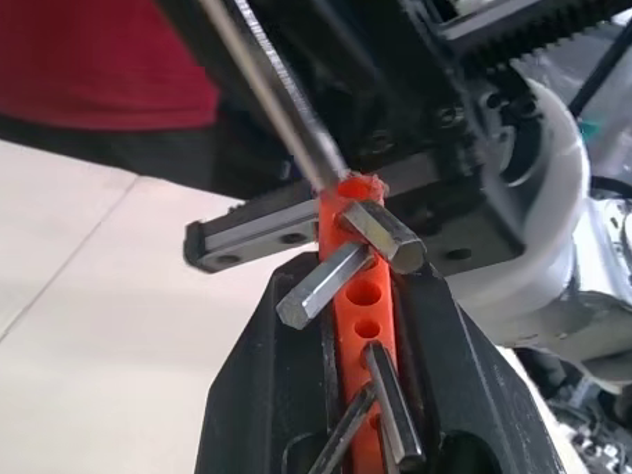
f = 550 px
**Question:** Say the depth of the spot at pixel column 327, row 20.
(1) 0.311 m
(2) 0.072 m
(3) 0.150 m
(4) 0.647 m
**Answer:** (2) 0.072 m

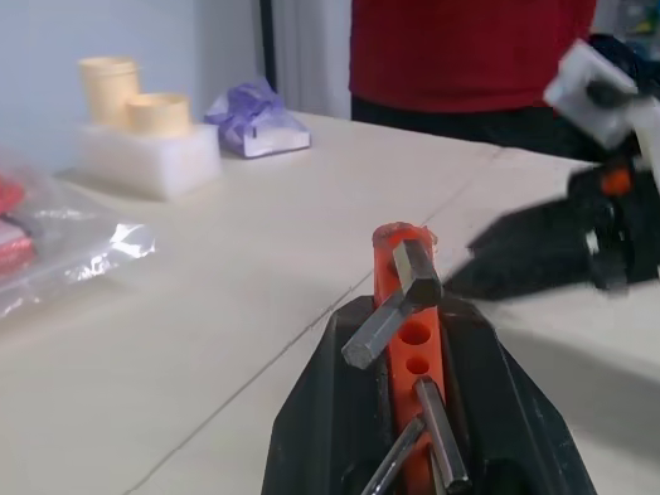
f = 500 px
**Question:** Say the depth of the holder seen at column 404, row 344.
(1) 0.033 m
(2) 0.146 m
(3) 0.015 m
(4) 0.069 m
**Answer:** (4) 0.069 m

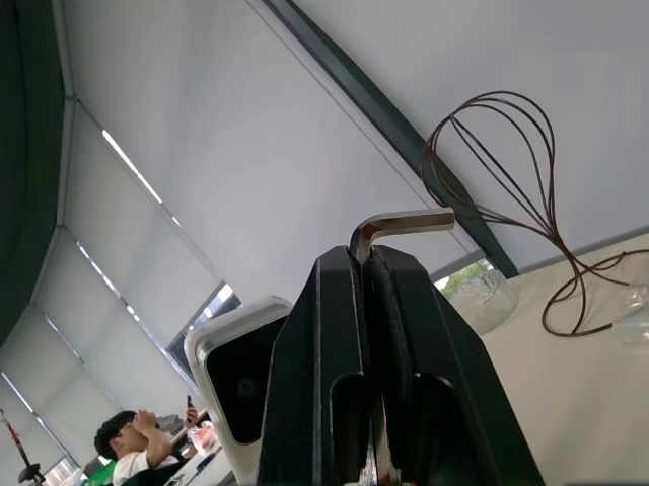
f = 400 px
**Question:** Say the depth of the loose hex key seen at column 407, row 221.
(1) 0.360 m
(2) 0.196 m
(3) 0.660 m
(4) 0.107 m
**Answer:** (4) 0.107 m

